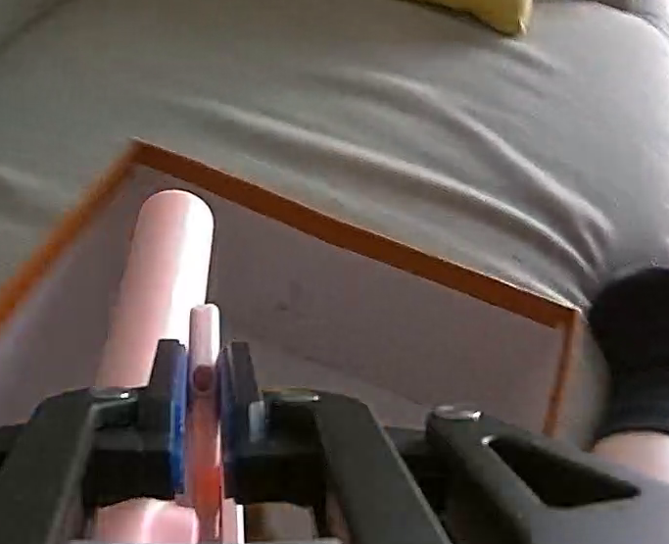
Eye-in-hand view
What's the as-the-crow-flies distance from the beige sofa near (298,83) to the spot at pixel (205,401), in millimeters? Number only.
441

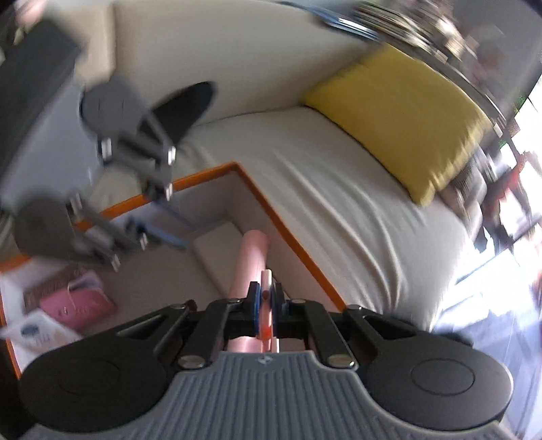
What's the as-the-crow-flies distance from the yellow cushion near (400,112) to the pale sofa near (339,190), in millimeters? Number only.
294

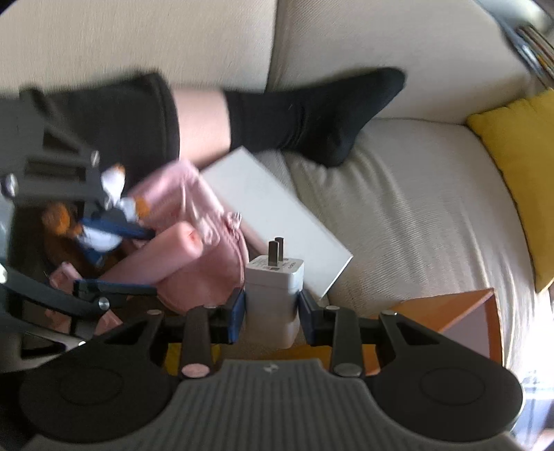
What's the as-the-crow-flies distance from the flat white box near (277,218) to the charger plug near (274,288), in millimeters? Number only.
89

